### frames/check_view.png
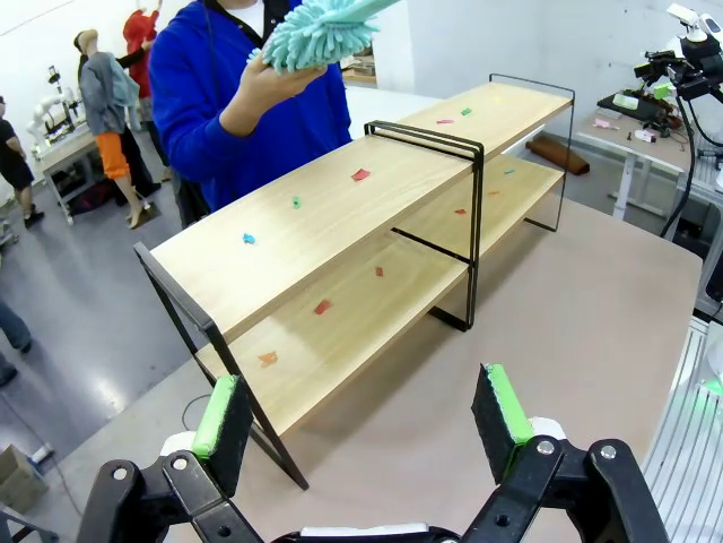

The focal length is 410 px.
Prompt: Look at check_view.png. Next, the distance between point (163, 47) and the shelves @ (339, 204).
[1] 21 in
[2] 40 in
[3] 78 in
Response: [1]

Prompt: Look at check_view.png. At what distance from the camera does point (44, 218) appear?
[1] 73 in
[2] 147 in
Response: [2]

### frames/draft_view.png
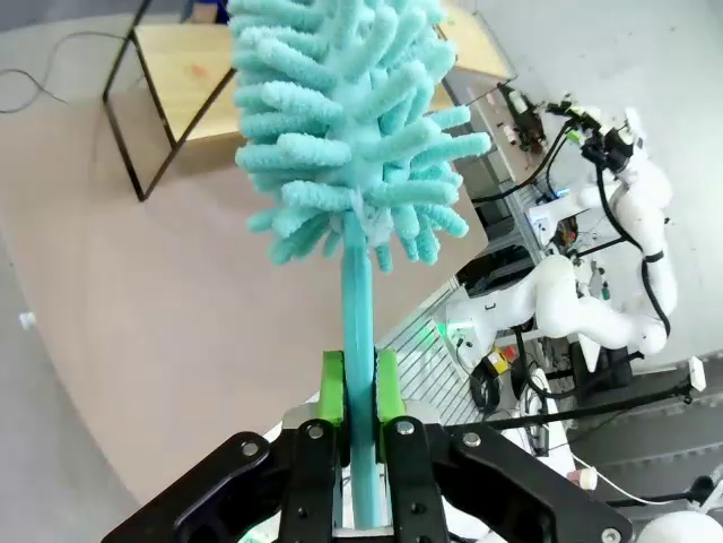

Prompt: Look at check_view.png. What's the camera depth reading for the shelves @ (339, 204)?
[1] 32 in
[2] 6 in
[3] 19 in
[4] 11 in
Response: [3]

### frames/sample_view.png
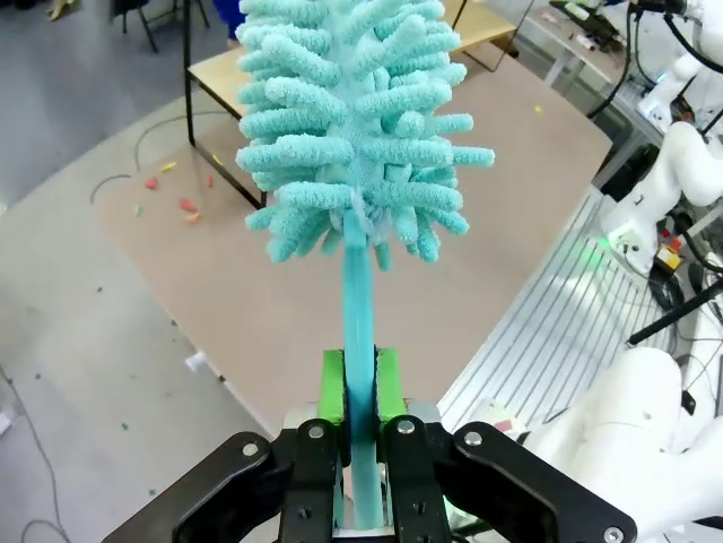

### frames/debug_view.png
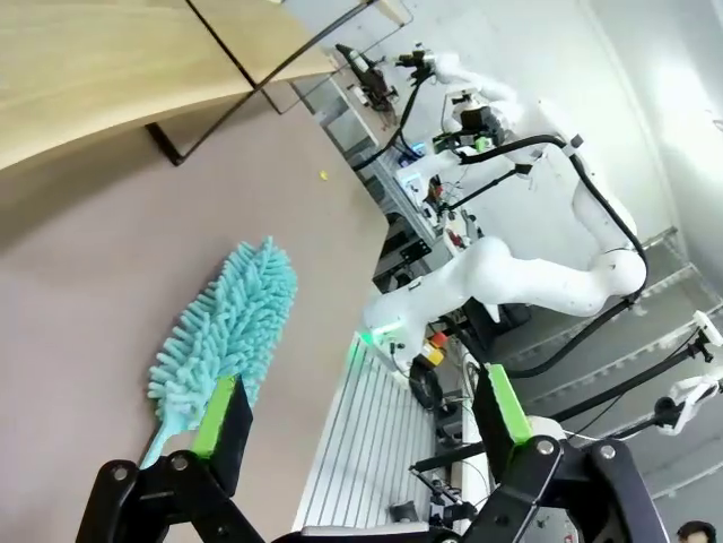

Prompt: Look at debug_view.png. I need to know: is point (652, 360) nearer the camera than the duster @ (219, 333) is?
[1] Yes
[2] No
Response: [2]

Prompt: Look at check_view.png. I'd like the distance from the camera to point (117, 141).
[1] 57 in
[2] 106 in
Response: [2]

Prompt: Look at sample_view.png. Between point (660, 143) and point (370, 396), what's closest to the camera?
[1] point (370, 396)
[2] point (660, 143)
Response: [1]

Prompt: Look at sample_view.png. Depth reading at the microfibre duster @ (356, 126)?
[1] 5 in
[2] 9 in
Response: [1]

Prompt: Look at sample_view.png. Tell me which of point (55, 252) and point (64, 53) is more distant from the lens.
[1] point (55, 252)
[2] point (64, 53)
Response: [2]

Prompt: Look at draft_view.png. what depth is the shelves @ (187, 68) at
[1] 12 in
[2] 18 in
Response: [2]

